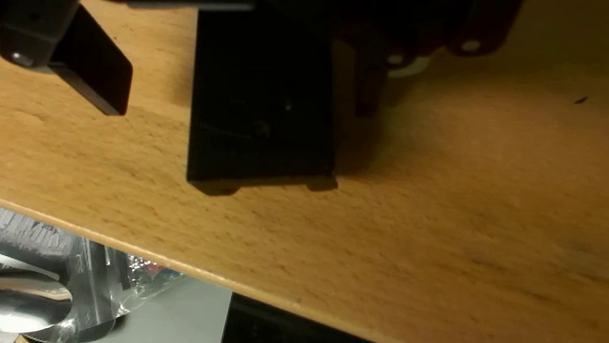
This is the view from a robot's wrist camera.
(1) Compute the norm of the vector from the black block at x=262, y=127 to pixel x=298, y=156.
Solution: 1.7 cm.
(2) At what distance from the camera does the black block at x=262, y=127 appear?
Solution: 14.7 cm.
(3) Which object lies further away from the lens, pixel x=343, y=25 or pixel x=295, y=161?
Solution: Pixel x=295, y=161.
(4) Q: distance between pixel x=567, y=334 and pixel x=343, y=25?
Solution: 13.3 cm.
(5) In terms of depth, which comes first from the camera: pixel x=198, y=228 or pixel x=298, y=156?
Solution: Pixel x=298, y=156.
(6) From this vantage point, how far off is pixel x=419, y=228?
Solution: 16.0 cm.
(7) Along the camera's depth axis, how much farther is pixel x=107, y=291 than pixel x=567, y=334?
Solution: 13.3 cm.
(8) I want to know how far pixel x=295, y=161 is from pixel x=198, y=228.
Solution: 5.3 cm.
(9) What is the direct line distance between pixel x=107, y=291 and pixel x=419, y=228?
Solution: 21.4 cm.
